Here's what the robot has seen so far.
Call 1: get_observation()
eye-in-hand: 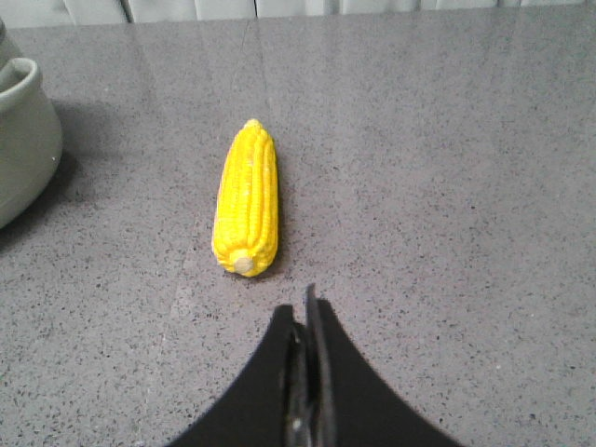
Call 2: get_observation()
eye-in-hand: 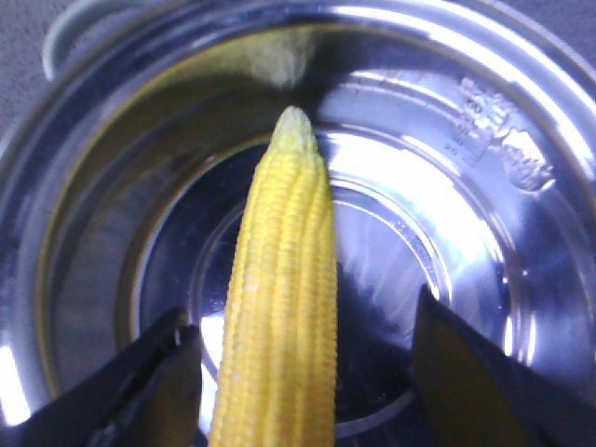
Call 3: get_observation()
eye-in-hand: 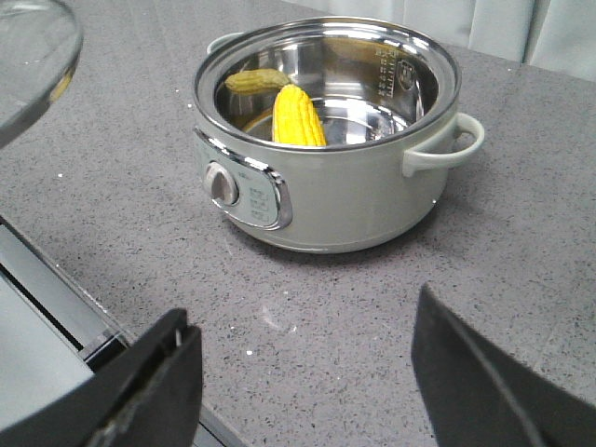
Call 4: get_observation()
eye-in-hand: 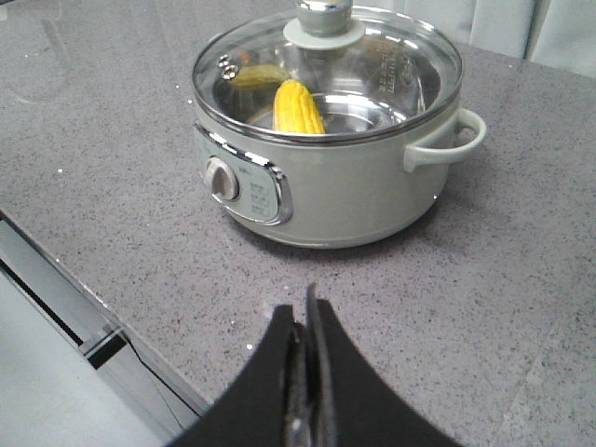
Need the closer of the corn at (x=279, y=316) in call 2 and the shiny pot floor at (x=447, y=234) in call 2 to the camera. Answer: That's the corn.
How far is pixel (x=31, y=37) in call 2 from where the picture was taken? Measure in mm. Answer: Pixel (x=31, y=37) in call 2 sits about 343 millimeters away.
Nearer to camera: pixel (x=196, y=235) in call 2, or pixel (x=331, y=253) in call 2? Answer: Pixel (x=331, y=253) in call 2 is closer.
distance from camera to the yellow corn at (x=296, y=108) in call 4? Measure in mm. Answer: The depth is 448 millimeters.
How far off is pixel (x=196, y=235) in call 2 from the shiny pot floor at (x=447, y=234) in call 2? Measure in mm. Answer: About 128 millimeters, straight-line.
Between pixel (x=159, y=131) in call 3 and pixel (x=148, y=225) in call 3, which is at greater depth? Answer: pixel (x=159, y=131) in call 3
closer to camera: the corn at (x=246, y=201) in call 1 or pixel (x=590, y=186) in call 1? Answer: The corn at (x=246, y=201) in call 1, it seems.
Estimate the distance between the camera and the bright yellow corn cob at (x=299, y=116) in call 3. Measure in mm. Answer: 443 millimeters or so.
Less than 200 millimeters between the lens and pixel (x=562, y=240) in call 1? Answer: no
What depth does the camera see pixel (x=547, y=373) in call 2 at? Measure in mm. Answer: Looks like 187 millimeters.
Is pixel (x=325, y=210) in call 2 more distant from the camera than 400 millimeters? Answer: no
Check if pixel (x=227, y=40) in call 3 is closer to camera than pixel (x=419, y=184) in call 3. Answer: no
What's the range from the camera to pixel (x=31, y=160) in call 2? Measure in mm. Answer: 164 millimeters, roughly.
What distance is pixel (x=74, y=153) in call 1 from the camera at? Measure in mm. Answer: Estimated at 481 millimeters.
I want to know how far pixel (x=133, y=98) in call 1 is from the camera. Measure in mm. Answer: Roughly 552 millimeters from the viewpoint.
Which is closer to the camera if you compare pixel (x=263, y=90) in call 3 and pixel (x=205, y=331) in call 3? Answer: pixel (x=205, y=331) in call 3
